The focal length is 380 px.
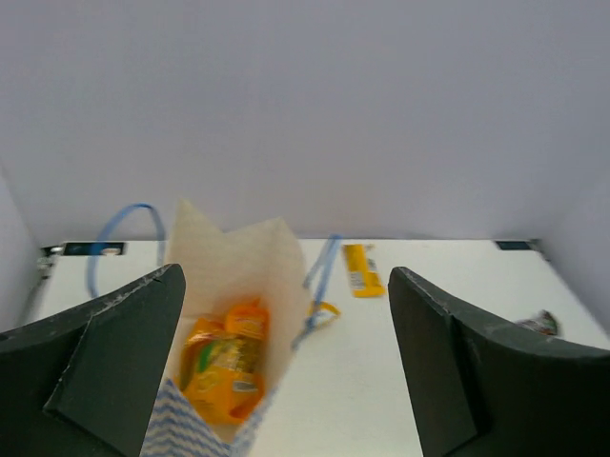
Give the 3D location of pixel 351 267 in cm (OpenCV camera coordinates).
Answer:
(11.3, 7.3, 78.9)

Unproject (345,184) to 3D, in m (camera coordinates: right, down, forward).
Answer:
(0.095, -0.096, 0.748)

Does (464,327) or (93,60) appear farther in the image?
(93,60)

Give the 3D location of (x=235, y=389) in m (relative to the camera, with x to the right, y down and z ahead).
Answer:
(-0.080, 0.205, 0.484)

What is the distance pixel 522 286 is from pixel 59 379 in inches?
37.92

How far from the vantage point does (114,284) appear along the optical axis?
667 millimetres

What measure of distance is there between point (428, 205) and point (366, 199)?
15.3 centimetres

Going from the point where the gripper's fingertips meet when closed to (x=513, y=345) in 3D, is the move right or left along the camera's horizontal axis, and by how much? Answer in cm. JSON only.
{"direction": "right", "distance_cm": 4.6}

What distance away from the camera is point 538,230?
0.971 m

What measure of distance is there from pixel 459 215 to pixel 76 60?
2.624 feet

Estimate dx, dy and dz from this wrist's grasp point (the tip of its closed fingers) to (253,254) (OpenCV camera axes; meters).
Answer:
(-0.050, 0.011, 0.318)

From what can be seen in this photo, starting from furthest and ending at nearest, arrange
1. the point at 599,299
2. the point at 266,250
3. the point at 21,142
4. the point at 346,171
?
the point at 599,299, the point at 346,171, the point at 21,142, the point at 266,250

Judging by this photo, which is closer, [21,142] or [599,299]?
[21,142]

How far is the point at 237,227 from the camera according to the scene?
781mm

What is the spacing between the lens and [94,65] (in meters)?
0.510

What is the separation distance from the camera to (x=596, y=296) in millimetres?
866

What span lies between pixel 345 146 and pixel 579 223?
65.7 cm

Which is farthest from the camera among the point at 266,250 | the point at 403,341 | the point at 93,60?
the point at 93,60

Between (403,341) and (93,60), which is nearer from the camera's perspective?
(403,341)

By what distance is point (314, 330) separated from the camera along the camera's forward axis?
67.1cm

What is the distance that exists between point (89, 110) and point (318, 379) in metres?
0.548

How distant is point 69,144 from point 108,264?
227 millimetres

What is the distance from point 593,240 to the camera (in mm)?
874

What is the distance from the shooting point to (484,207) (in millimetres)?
867

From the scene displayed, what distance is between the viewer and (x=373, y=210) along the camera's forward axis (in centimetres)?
81.5

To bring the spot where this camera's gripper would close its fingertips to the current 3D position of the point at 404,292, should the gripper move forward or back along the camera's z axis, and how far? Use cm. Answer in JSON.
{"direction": "back", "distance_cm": 2.1}

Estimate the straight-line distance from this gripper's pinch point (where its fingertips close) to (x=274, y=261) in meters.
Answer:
0.336
